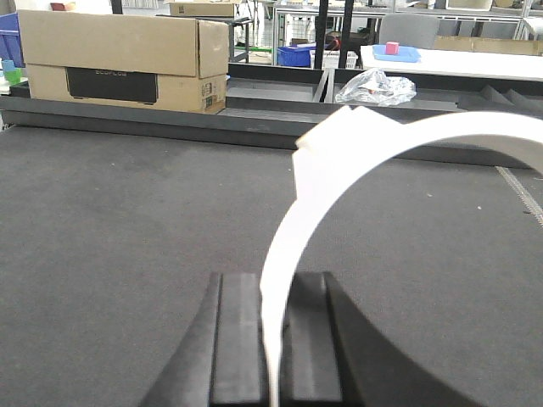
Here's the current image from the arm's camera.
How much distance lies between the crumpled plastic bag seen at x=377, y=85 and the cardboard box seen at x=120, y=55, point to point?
~104.2 cm
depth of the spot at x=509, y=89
~177.7 cm
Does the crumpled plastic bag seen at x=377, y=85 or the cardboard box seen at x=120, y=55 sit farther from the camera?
The crumpled plastic bag
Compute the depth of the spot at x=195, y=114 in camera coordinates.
~103.2 cm
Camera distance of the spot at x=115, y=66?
~103.7 cm
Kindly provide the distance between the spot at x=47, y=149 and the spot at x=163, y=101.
~31.2 cm
